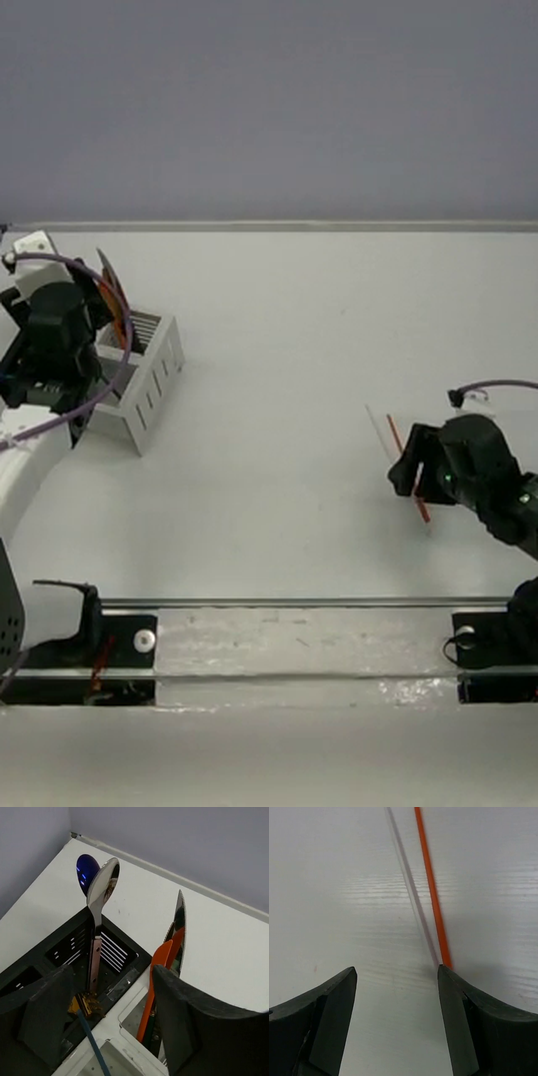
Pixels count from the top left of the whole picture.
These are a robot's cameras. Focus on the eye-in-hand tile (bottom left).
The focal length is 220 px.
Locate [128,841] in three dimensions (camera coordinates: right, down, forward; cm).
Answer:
(-1.4, -23.1, 50.9)

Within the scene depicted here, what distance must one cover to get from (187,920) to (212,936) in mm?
59

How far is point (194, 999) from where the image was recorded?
0.284 ft

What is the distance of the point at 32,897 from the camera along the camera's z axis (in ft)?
1.350

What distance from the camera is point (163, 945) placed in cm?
20.5

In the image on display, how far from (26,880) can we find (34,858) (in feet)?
0.161

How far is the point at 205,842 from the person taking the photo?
44.6cm

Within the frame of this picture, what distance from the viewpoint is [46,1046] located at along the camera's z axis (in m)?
0.094

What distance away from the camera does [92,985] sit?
0.945 feet

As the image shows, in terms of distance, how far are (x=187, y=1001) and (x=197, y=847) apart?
450 millimetres

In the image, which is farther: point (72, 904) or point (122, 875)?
point (122, 875)

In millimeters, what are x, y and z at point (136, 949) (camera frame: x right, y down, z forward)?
(2, 9, 257)

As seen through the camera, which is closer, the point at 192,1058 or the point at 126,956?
the point at 192,1058

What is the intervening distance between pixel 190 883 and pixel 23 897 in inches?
14.40

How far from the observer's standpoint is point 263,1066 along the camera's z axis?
1.58 inches

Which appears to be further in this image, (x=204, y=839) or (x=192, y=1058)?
(x=204, y=839)

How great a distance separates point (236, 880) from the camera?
49.0 cm
